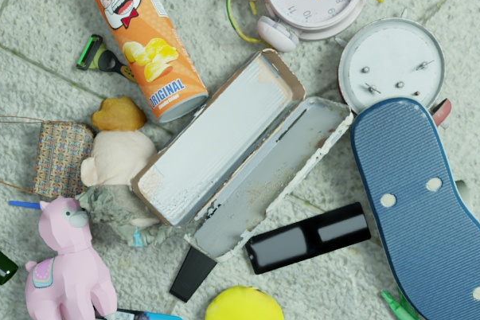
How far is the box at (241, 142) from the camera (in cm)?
76.1
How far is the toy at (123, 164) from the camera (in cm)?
81.9
